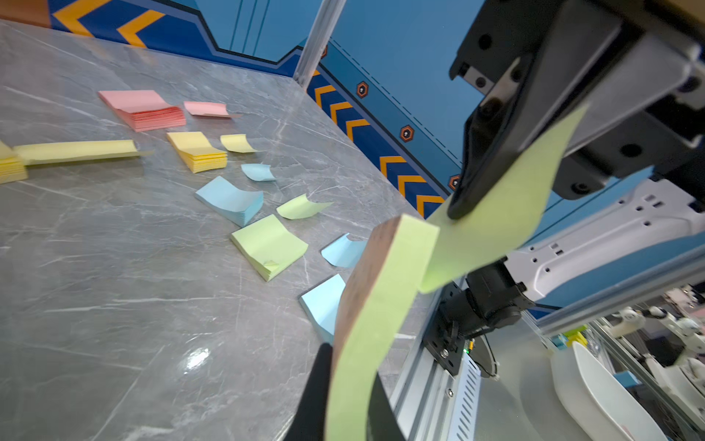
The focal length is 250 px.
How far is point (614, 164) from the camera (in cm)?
12.1
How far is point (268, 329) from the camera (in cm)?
28.5
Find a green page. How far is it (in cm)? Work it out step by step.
Location: (270, 247)
Opposite edges: (253, 223), (288, 265)
Size in the image = √((288 − 253)² + (265 − 223)²) = 55 px
Physical size ≈ 7.7 cm
Distance from the camera = focal length × physical size / size in the image = 250 × 7.7 / 55 = 35.0 cm
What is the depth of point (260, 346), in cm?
26.9
